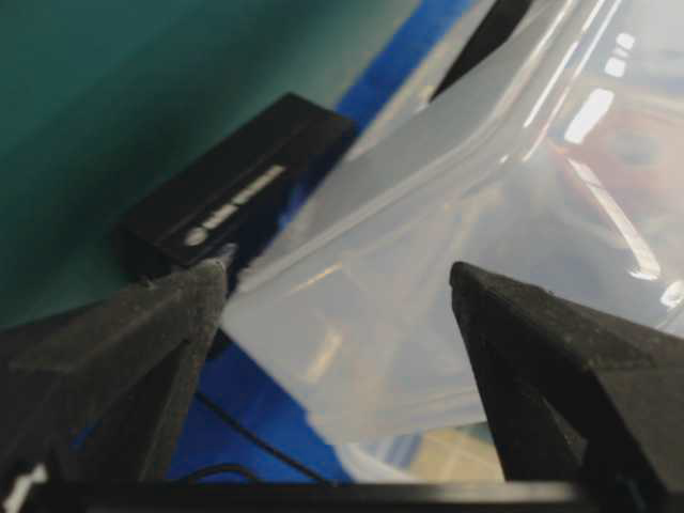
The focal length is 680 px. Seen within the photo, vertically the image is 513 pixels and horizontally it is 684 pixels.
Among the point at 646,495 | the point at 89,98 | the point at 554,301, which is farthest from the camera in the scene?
the point at 89,98

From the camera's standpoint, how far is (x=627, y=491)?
0.084 m

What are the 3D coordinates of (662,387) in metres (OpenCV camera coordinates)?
(0.044, 0.018, 0.089)

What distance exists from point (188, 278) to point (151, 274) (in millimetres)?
246

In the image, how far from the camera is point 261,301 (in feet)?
1.321

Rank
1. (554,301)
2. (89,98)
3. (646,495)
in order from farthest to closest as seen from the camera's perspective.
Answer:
(89,98), (554,301), (646,495)

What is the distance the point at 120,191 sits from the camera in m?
0.390

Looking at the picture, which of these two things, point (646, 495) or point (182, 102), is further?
point (182, 102)

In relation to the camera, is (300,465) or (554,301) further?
(300,465)

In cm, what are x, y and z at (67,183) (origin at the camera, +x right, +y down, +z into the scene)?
(-13.7, -3.6, 35.5)

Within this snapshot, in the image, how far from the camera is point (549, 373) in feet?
0.343

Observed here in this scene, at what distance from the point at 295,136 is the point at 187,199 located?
3.17 inches

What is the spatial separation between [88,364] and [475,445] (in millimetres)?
295

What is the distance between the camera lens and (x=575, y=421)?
3.78 inches

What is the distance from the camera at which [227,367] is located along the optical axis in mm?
405

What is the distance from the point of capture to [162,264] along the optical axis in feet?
1.176

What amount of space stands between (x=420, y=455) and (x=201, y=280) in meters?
0.241

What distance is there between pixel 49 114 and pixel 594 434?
30.8cm

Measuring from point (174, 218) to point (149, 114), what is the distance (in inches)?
2.72

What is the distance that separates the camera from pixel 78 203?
1.202ft

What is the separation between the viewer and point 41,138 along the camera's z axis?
33.0cm

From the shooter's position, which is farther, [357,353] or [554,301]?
[357,353]

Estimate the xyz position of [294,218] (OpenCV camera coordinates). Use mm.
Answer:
(-22, -21, 418)
